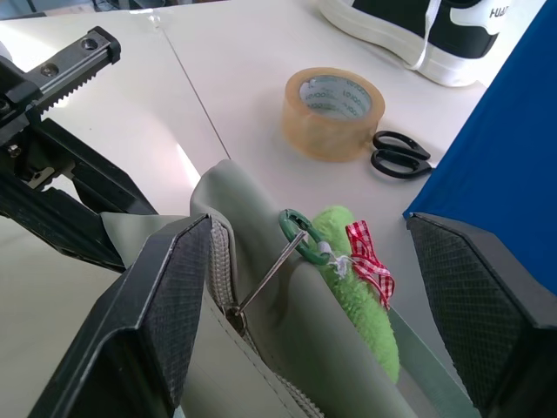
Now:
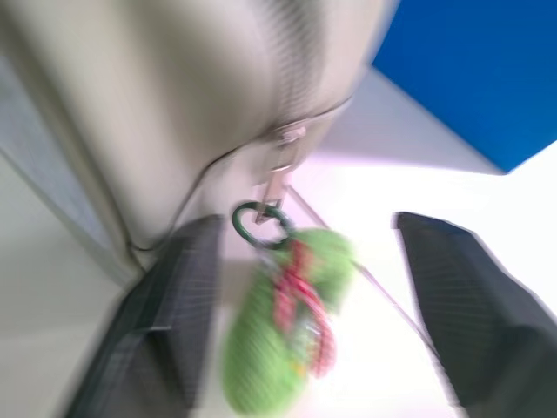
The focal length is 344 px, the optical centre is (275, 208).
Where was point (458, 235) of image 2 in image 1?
on the gripper
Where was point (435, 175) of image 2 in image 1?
out of view
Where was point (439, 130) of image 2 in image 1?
out of view
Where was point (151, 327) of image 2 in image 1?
on the gripper
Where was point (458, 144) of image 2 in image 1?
out of view
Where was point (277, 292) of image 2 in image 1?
moved
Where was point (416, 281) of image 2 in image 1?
on the gripper
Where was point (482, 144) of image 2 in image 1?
out of view
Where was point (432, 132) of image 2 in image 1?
out of view
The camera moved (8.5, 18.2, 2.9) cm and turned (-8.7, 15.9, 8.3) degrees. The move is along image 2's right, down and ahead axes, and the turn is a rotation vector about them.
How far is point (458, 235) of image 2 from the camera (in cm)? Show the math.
In image 1: it moves with the camera, so can't triangulate
Depth ≈ 7.7 cm
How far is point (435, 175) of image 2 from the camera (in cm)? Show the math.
In image 1: out of view, so can't triangulate
Depth ≈ 22.7 cm
